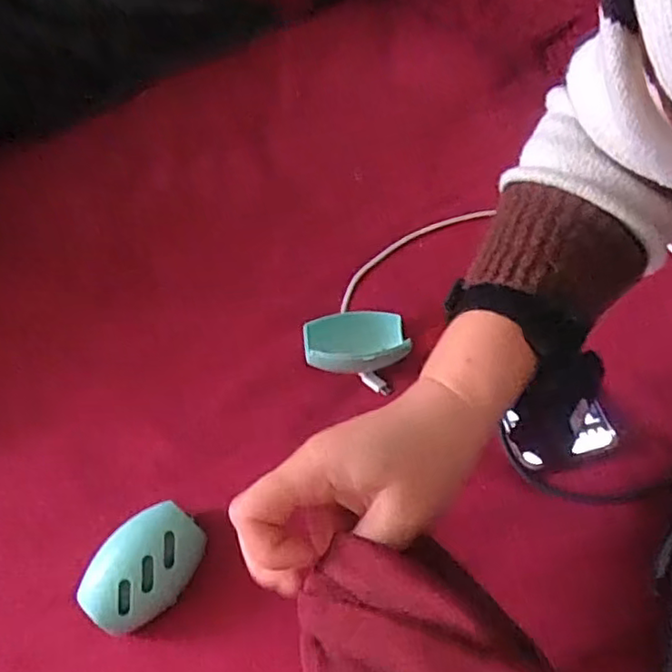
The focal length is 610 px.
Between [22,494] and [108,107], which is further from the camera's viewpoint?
[108,107]

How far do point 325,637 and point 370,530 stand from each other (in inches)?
1.90

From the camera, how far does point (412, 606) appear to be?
0.25 metres

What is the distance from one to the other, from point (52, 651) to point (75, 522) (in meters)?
0.09

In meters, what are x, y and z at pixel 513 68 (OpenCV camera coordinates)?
(0.216, -0.325, 0.742)

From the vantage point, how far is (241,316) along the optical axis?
0.59m

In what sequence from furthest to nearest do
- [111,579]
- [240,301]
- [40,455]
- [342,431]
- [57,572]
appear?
[240,301]
[40,455]
[57,572]
[111,579]
[342,431]

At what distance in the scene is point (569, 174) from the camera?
33.4 centimetres

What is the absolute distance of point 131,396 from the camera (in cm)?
53.4

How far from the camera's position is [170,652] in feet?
1.35

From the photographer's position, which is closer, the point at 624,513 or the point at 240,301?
the point at 624,513

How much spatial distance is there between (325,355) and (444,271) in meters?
0.15

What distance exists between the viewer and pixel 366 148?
2.533 ft

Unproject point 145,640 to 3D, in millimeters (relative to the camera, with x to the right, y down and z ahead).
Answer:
(-131, 210, 421)

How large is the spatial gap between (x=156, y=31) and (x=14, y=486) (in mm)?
595

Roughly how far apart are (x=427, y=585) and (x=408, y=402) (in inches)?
3.40

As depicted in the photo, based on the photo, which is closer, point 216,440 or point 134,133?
point 216,440

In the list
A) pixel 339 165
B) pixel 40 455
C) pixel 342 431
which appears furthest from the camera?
pixel 339 165

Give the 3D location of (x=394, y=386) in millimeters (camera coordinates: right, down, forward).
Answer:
(50, 43, 518)

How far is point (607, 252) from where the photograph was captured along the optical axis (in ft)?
1.09

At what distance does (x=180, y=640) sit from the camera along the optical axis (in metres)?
0.41

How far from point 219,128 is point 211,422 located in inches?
16.28

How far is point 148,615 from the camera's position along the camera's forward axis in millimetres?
422
